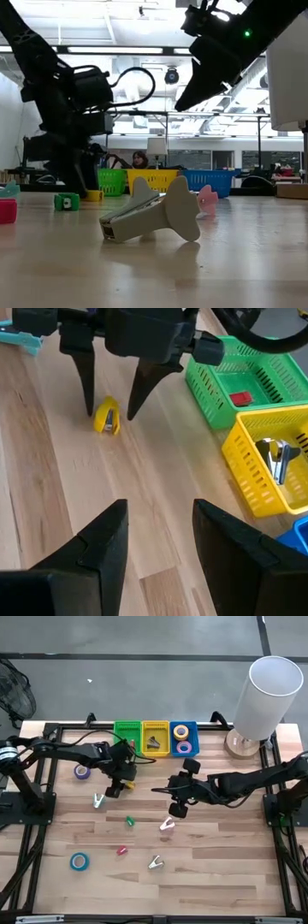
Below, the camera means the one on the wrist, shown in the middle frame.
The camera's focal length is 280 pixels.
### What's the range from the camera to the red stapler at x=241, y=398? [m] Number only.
0.360

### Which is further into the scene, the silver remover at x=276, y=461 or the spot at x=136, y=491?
silver remover at x=276, y=461

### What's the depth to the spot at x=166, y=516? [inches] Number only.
10.6

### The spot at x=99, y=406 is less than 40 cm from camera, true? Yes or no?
Yes

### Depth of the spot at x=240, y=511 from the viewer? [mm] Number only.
304

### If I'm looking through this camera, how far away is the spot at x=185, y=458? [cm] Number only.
31.2

